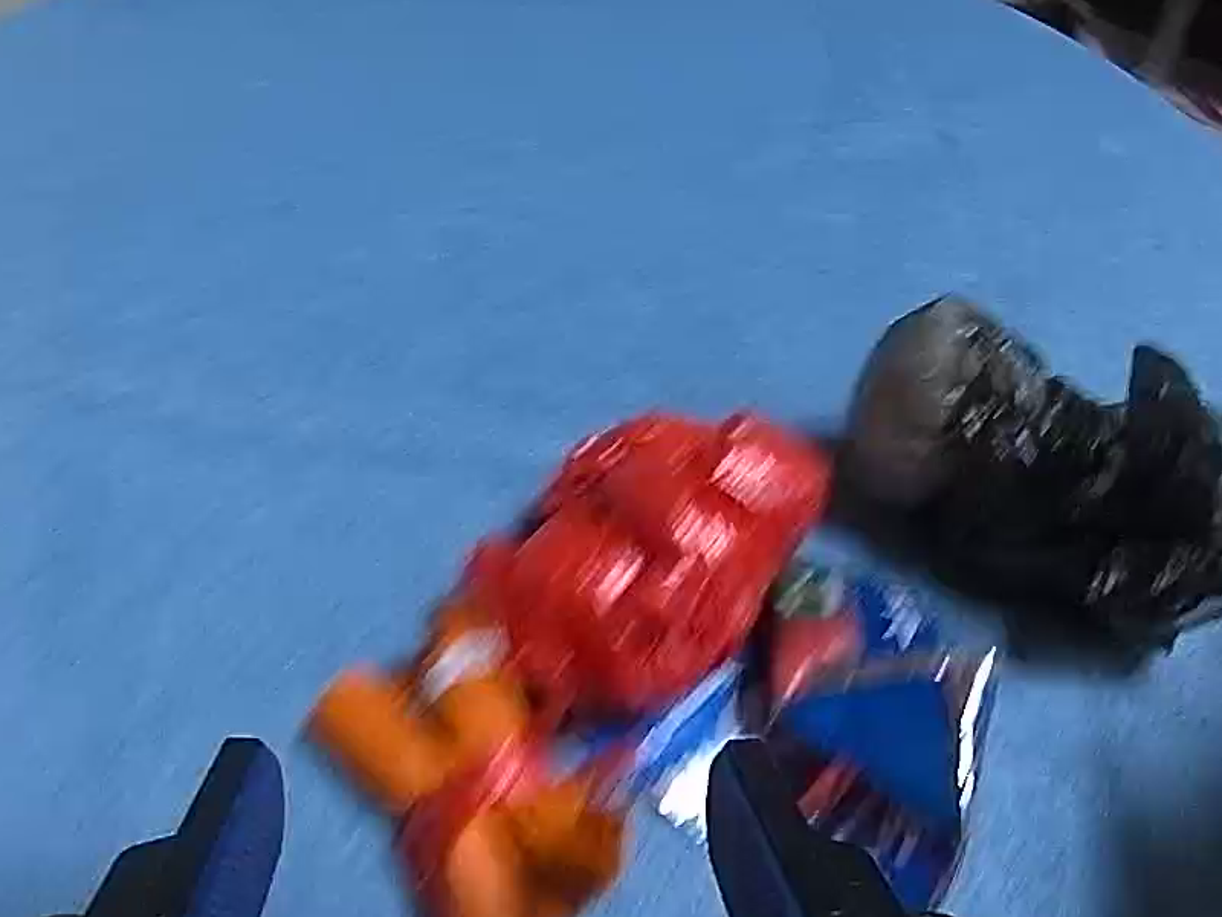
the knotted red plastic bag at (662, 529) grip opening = 0.051 m.
